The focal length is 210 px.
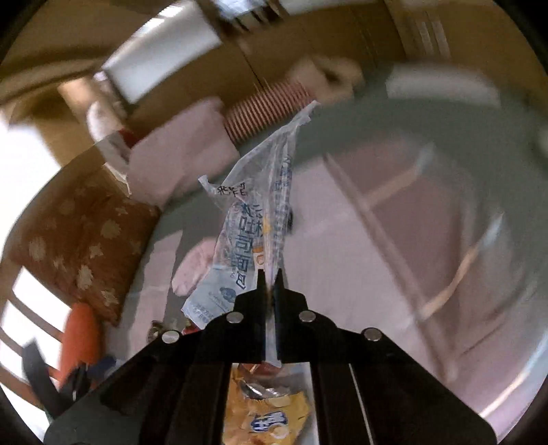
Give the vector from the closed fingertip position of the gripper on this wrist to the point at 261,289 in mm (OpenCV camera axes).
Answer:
(-6, -3, -27)

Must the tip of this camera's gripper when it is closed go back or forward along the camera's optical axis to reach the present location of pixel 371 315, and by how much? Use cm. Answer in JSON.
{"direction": "forward", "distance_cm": 8.8}

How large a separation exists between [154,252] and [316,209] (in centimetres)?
48.6

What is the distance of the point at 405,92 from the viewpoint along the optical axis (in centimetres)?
57.1

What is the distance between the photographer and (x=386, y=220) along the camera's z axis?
0.294 meters

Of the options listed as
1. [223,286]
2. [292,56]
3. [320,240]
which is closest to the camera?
[223,286]

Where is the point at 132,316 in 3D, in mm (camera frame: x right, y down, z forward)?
(-351, 237, 411)

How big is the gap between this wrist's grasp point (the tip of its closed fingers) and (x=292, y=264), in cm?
20.4

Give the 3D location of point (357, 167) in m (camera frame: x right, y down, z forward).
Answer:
(0.179, -0.114, 0.403)

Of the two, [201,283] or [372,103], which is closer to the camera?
[201,283]

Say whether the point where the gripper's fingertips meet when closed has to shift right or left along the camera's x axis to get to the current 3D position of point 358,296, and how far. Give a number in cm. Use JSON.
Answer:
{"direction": "right", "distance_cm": 11.0}

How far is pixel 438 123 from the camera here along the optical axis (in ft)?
1.254

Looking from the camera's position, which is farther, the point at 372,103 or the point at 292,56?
the point at 292,56

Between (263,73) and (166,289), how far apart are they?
114.7 cm

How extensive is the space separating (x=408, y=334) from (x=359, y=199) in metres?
0.241

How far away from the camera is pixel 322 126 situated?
625mm

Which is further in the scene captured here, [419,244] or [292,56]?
[292,56]

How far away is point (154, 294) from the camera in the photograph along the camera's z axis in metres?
0.429

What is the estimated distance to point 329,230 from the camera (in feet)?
1.106

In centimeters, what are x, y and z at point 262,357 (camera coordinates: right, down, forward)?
(-0.3, 5.0, 6.7)

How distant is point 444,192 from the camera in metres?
0.258

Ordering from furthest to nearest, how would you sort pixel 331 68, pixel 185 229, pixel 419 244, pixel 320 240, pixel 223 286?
1. pixel 331 68
2. pixel 185 229
3. pixel 320 240
4. pixel 419 244
5. pixel 223 286

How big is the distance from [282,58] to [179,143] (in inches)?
29.72

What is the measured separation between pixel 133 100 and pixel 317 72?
3.749 ft

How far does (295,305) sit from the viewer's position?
0.092m

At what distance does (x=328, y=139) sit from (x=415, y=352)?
54.1cm

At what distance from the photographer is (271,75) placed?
3.217 ft
